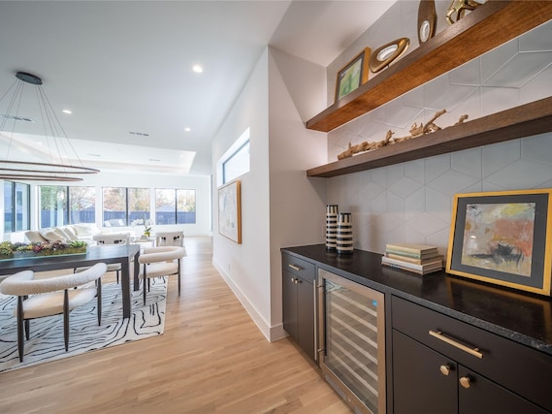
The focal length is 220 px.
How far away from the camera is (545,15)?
0.90 meters

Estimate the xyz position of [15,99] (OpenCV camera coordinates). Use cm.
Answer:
(-349, -145, 320)

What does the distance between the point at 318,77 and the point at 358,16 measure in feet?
2.11

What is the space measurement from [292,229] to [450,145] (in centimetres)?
140

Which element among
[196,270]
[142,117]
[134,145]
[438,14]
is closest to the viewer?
[438,14]

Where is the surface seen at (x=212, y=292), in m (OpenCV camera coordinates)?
(-0.94, 1.29, 3.43)

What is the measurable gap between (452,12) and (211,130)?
3953mm

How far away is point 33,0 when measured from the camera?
174 centimetres

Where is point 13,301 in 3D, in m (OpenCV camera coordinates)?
(-3.57, 1.28, 3.25)

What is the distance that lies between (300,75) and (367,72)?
75cm

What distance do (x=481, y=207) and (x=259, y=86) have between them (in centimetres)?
214

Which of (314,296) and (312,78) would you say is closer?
(314,296)

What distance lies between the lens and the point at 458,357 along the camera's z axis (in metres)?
0.79

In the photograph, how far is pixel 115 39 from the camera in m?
2.10

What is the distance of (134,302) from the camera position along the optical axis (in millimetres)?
3119

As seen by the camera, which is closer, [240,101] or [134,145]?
[240,101]

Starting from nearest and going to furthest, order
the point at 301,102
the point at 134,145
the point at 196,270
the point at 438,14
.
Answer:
the point at 438,14, the point at 301,102, the point at 196,270, the point at 134,145

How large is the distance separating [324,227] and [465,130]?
149cm

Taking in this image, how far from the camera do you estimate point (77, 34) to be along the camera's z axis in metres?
2.06

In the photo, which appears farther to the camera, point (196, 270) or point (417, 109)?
point (196, 270)

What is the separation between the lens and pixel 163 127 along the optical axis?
4.31m

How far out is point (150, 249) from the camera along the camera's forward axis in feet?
11.7

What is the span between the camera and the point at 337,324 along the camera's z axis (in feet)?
4.94
